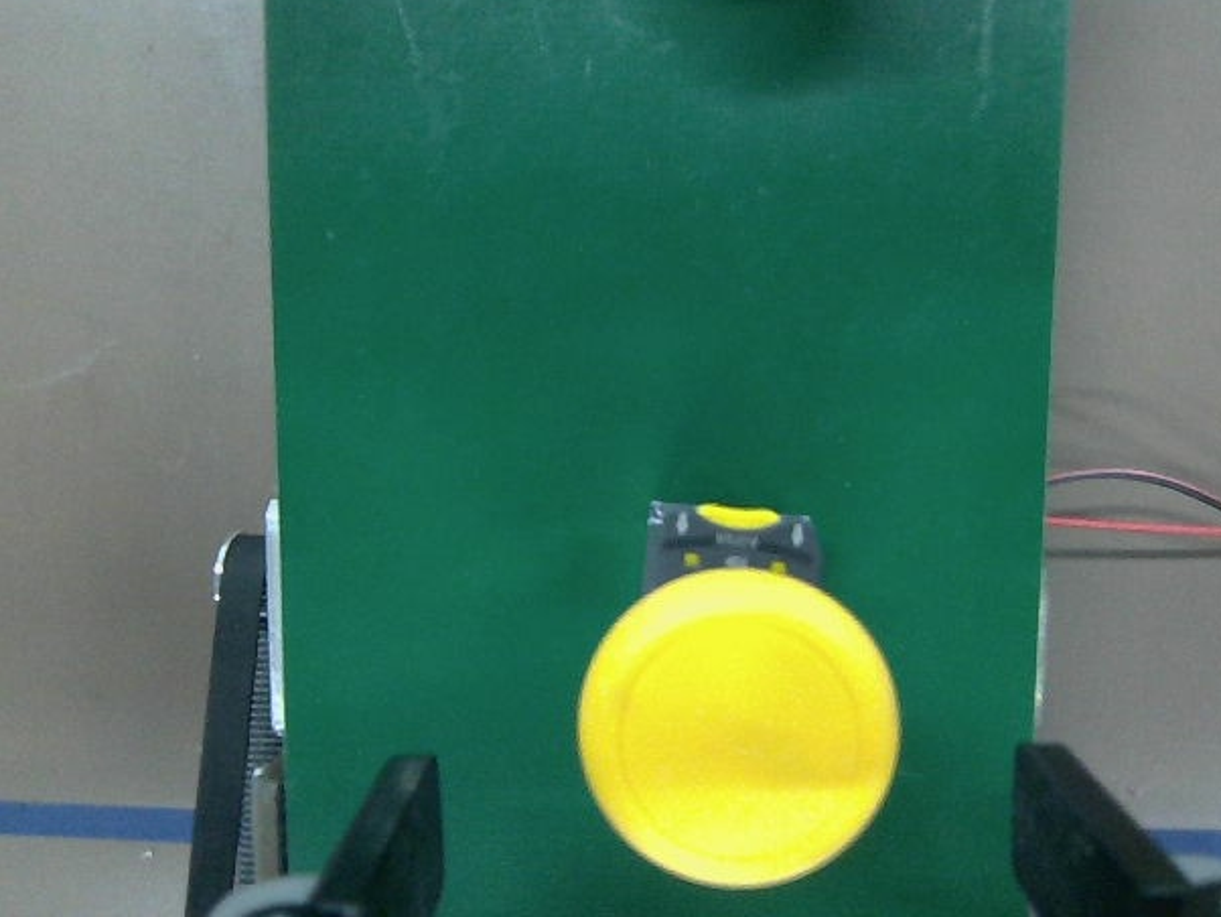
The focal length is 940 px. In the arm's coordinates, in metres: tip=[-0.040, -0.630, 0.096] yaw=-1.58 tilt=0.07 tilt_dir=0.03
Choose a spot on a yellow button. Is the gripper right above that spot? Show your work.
Yellow button: pixel (741, 731)
Going straight down, the gripper lands at: (720, 769)
Error right in the picture ≈ 0.002 m
Error up in the picture ≈ 0.014 m
Picture right, in the arm's axes = (cos(yaw), sin(yaw)) = (cos(-1.58), sin(-1.58)) = (-0.009, -1.000)
Picture up, in the arm's axes = (-sin(yaw), cos(yaw)) = (1.000, -0.009)
Move = error right × picture right + error up × picture up = 0.002 × (-0.009, -1.000) + 0.014 × (1.000, -0.009) = (0.014, -0.002) m
Goal = tip + move = (-0.040, -0.630) + (0.014, -0.002) = (-0.026, -0.632) m
Distance to move = √(0.014² + (-0.002)²) = 0.014 m
Lined up (within 0.02 m)? 0.014 < 0.02, so yes
